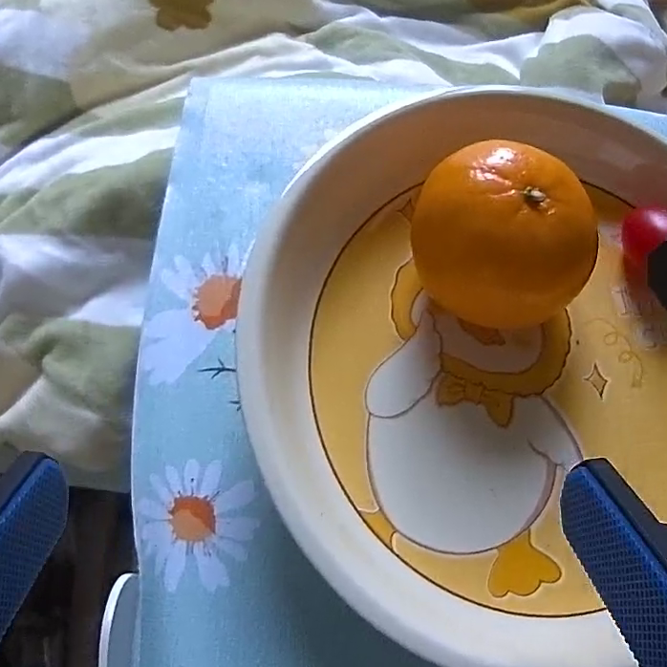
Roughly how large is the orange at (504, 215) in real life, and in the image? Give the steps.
Physical size ≈ 5.6 cm
Edge pixels: (504, 140), (504, 329)
Size in the image = 329 - 140 = 189 px
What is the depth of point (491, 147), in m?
0.166
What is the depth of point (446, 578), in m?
0.150
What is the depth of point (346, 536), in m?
0.144
